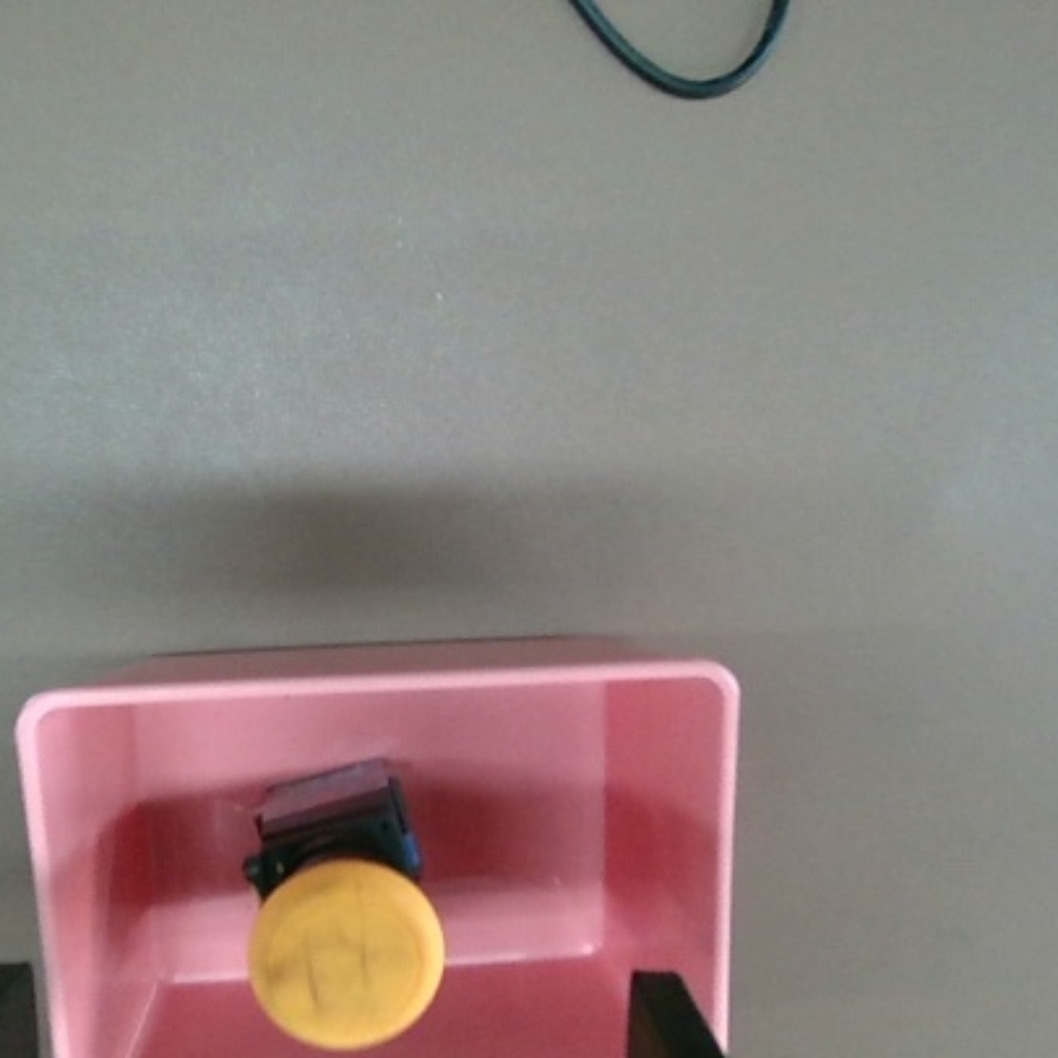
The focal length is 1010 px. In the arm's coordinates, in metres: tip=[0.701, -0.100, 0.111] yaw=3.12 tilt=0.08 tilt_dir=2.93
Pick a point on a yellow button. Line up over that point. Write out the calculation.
Yellow button: pixel (345, 939)
Going straight down, the gripper lands at: (337, 918)
Offset right in the image ≈ 0.001 m
Offset up in the image ≈ -0.004 m
Image right, in the arm's axes = (cos(yaw), sin(yaw)) = (cos(3.12), sin(3.12)) = (-1.000, 0.022)
Image up, in the arm's axes = (-sin(yaw), cos(yaw)) = (-0.022, -1.000)
Move = offset right × image right + offset up × image up = 0.001 × (-1.000, 0.022) + (-0.004) × (-0.022, -1.000) = (-0.001, 0.004) m
Target = tip + move = (0.701, -0.100) + (-0.001, 0.004) = (0.700, -0.096) m
Distance to move = √((-0.001)² + 0.004²) = 0.004 m
Lined up before moving (within 0.02 m)? 0.004 < 0.02, so yes
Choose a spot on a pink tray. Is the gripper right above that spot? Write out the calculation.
Pink tray: pixel (566, 767)
Going straight down, the gripper lands at: (337, 918)
Offset right in the image ≈ 0.066 m
Offset up in the image ≈ 0.005 m
Image right, in the arm's axes = (cos(yaw), sin(yaw)) = (cos(3.12), sin(3.12)) = (-1.000, 0.022)
Image up, in the arm's axes = (-sin(yaw), cos(yaw)) = (-0.022, -1.000)
Move = offset right × image right + offset up × image up = 0.066 × (-1.000, 0.022) + 0.005 × (-0.022, -1.000) = (-0.066, -0.004) m
Target = tip + move = (0.701, -0.100) + (-0.066, -0.004) = (0.635, -0.104) m
Distance to move = √((-0.066)² + (-0.004)²) = 0.066 m
Lined up (within 0.02 m)? 0.066 ≥ 0.02, so no
